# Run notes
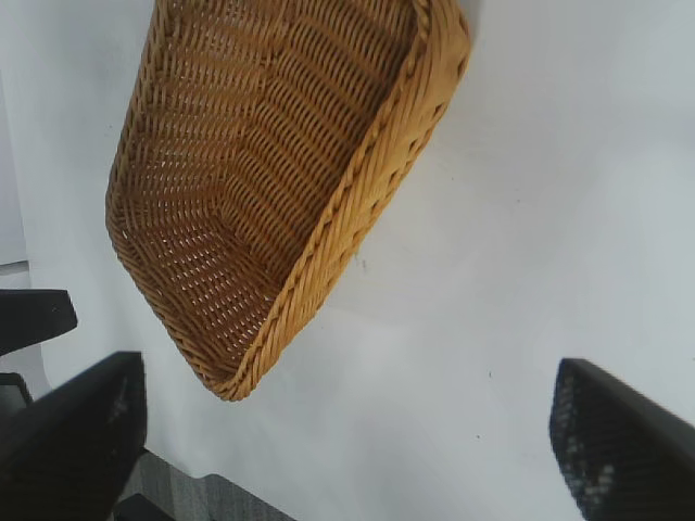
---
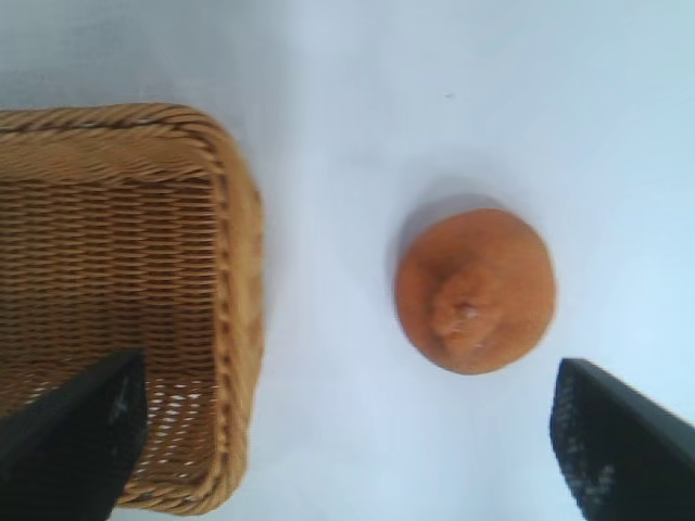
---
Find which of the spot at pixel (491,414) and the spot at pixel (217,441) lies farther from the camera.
the spot at pixel (491,414)
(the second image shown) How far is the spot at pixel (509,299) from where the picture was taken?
11.6 inches
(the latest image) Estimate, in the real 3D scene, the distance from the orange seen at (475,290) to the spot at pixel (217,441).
5.8 inches
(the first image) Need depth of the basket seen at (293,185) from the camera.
15.2 inches
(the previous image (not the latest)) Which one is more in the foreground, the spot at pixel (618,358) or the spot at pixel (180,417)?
the spot at pixel (618,358)
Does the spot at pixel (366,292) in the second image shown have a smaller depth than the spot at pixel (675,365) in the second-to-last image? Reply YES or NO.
NO
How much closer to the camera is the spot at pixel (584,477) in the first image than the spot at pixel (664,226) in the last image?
7.5 inches
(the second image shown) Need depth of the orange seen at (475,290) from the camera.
11.5 inches
